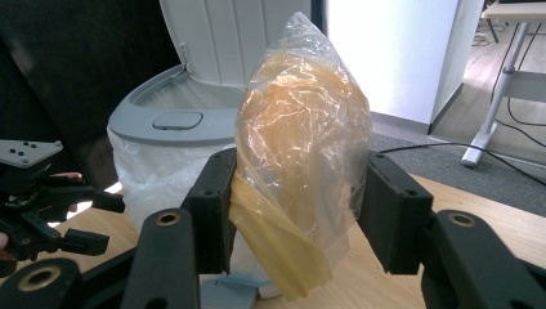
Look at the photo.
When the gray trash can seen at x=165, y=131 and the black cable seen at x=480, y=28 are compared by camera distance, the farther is the black cable.
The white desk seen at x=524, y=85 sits 1391 mm from the camera.
